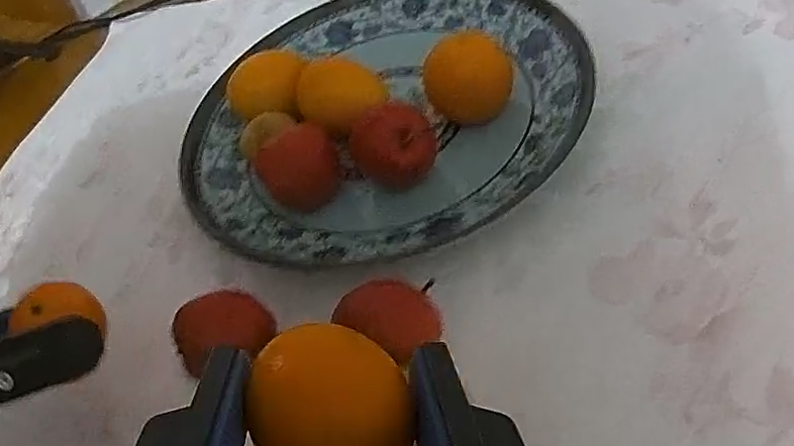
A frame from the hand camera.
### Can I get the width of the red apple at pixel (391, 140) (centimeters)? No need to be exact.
Probably around 3 cm.

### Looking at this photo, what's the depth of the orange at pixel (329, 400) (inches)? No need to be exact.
About 4 in from the camera.

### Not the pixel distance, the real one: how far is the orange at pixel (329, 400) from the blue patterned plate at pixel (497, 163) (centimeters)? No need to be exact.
It comes to 14 cm.

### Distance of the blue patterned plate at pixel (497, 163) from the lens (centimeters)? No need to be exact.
Estimated at 22 cm.

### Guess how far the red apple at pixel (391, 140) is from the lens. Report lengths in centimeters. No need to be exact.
Somewhere near 21 cm.

